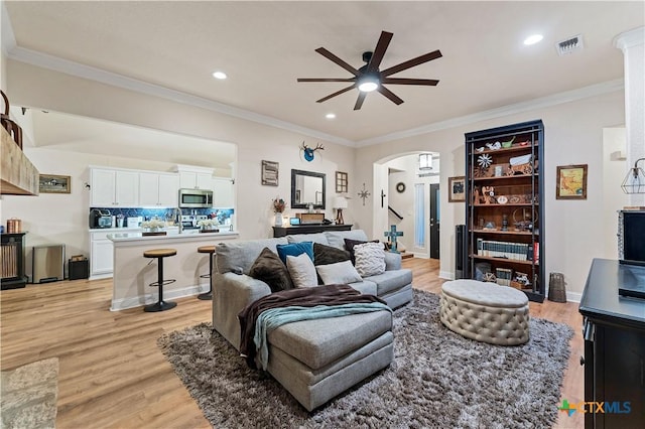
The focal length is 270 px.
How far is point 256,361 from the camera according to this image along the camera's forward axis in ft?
6.56

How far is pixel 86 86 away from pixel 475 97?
5.05m

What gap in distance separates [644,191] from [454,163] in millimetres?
2650

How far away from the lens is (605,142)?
3.65m

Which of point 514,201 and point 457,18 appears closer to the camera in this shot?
point 457,18

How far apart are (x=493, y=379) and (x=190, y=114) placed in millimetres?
4591

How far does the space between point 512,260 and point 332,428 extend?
376 cm

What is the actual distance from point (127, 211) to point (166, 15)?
5.09 m

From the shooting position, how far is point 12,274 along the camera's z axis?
4.37 metres

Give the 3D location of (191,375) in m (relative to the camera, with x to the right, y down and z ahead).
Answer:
(-0.98, 1.21, 2.03)

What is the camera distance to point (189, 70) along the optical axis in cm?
320

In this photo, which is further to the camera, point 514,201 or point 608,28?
point 514,201

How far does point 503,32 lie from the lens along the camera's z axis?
97.4 inches

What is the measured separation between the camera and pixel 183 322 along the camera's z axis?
300 centimetres

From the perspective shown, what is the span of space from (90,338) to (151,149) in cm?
463

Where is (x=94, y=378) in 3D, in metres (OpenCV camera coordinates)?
(-1.71, 1.23, 2.02)

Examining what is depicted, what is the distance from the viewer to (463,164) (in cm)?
478

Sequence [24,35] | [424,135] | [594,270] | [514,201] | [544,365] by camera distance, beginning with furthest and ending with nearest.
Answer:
1. [424,135]
2. [514,201]
3. [24,35]
4. [544,365]
5. [594,270]

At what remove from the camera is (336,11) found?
7.31 feet

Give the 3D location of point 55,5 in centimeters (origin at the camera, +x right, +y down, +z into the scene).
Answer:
(-215, -169, 218)

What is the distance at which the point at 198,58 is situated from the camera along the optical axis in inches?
115

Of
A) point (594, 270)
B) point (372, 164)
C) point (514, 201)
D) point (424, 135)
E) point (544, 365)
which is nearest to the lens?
point (594, 270)

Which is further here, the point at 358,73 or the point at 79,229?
the point at 79,229
